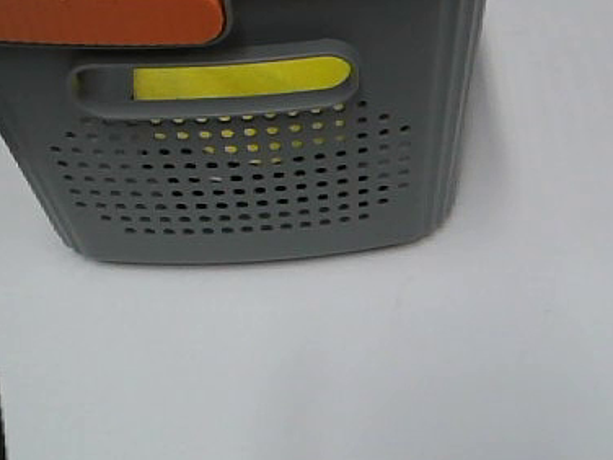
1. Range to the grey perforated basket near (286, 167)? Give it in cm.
I'd estimate 37.0 cm.
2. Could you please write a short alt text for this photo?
A grey perforated plastic basket with something yellow inside sits on a plain white surface.
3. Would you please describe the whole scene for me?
A grey plastic basket with rows of small holes and a slotted handle stands on a white surface. Something bright yellow shows through the handle and some of the holes, and part of an orange object is visible at the upper left. The rest of the surface is mostly bare.
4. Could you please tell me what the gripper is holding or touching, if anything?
Nothing that can be clearly seen.
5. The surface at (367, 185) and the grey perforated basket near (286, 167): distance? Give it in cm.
roughly 4.2 cm
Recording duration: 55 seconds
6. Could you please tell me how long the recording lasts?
55 seconds
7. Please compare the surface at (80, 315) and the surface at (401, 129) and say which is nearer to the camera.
I'd say the surface at (401, 129).
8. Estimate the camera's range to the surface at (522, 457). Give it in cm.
Around 35.6 cm.
